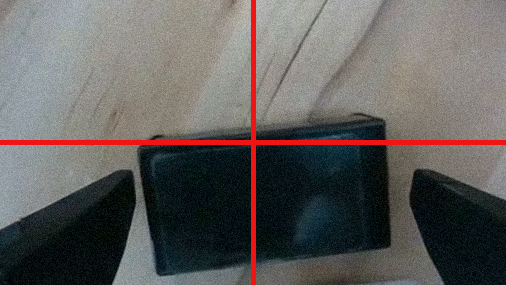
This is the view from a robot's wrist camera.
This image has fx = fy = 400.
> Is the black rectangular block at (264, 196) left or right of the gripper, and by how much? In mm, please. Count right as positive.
-4
